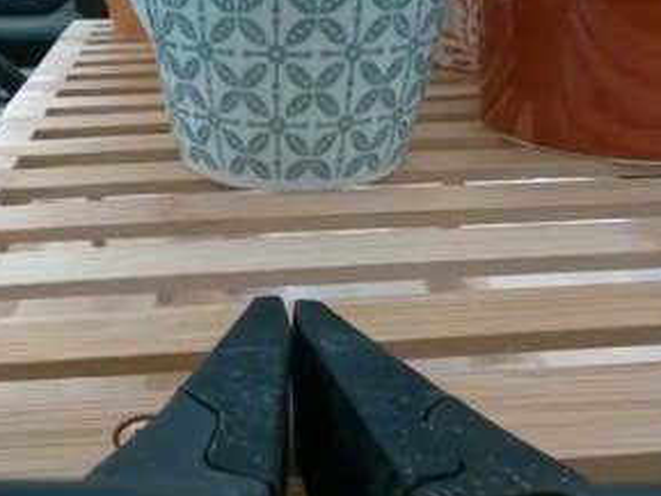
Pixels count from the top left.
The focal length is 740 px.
Between the point at column 616, row 245 and the point at column 431, row 156, the greater distance from the camera belongs to the point at column 431, row 156.
Of the point at column 643, row 85 and the point at column 227, row 14, the one farther from the camera is the point at column 643, row 85.
The z-distance from the camera to the point at column 591, row 225 is nineteen centimetres.
The distance from the camera to the point at column 479, row 158 is twenty-three centimetres.
From the viewpoint of this photo, the point at column 190, row 110 is nineteen centimetres away.
Taking depth into account, the point at column 431, row 156 and the point at column 227, row 14 are nine centimetres apart.
